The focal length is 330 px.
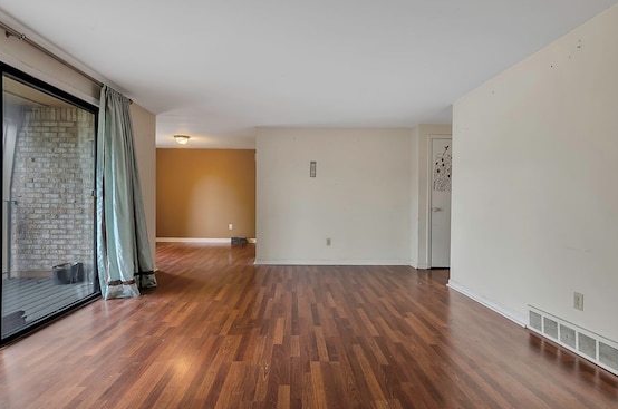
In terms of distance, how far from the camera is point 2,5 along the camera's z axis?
6.37 feet

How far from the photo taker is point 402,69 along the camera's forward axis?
3089 mm

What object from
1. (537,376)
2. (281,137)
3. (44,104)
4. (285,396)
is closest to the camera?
(285,396)

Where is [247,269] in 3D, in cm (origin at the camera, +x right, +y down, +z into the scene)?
(-100, 103, 520)

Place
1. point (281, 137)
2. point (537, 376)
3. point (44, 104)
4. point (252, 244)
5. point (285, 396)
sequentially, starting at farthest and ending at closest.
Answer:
point (252, 244) → point (281, 137) → point (44, 104) → point (537, 376) → point (285, 396)

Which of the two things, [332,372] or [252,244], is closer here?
[332,372]

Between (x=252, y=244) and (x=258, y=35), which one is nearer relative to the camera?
(x=258, y=35)

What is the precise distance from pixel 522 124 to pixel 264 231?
386 cm

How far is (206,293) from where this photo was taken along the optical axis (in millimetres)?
3806

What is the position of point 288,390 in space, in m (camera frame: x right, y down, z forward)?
(-0.12, 1.07, 1.89)

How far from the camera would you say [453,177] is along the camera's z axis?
4.22 meters

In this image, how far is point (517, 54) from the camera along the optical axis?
2841 mm

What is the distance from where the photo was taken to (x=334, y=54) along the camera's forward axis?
273 centimetres

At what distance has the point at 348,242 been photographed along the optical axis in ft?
18.7

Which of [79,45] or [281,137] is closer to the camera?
[79,45]

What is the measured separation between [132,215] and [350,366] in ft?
9.65

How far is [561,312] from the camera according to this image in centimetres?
262

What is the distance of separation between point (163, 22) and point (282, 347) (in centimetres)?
246

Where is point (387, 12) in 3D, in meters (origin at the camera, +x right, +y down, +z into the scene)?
(0.50, -1.24, 2.13)

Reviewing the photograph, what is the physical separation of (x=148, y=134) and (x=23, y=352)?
318 cm

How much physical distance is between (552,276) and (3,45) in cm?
449

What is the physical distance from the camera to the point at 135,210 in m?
3.88

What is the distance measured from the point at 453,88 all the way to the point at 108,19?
3326mm
